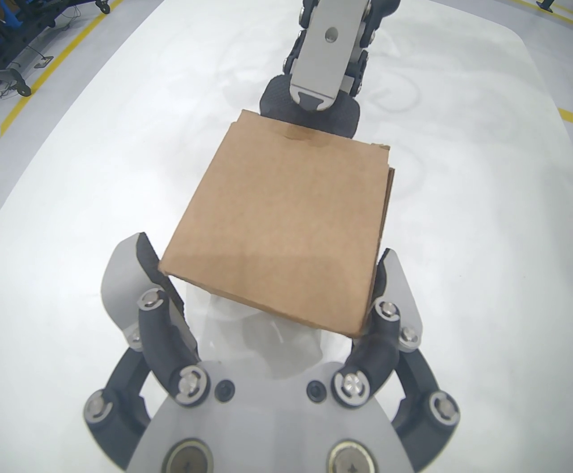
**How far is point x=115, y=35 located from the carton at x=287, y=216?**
approx. 216.9 centimetres

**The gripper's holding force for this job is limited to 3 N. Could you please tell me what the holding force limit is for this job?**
The holding force limit for this job is 3 N.

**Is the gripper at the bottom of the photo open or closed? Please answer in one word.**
Open

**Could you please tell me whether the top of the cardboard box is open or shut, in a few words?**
It is shut.

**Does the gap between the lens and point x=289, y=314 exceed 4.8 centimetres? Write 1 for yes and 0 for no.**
1

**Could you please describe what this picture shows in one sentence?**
A brown cardboard box is positioned between the fingers of a robotic gripper over a white surface, with another grey and black robotic part at its far side.

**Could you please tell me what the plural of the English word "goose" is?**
The plural of "goose" is "geese".

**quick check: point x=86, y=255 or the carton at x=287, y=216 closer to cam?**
the carton at x=287, y=216

